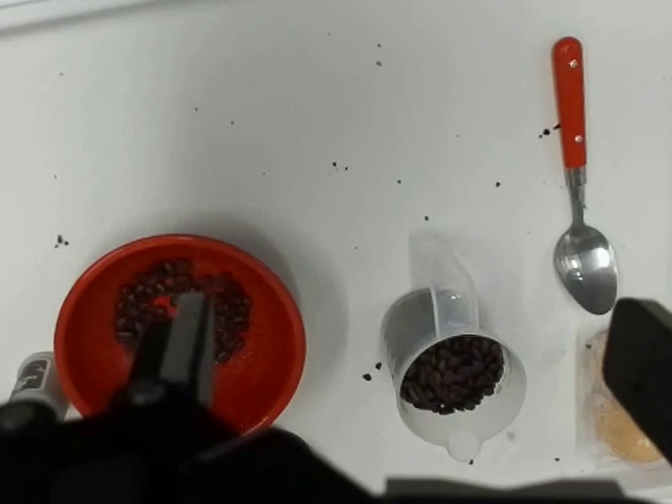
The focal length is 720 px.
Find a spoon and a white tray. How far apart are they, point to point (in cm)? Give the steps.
Spoon: pixel (583, 249), depth ≈ 51.5 cm
White tray: pixel (220, 101), depth ≈ 47.9 cm
Difference in the image plane ≈ 27.5 cm
Depth difference = 51.5 - 47.9 = 3.6 cm
Distance = sqrt(difference in the image plane^2 + depth difference^2) = sqrt(27.5^2 + 3.6^2) = 27.7 cm
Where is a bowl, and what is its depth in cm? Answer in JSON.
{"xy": [259, 374], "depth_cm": 52.8}
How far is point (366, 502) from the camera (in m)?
0.088
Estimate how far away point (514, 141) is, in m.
0.496
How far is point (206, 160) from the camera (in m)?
0.493
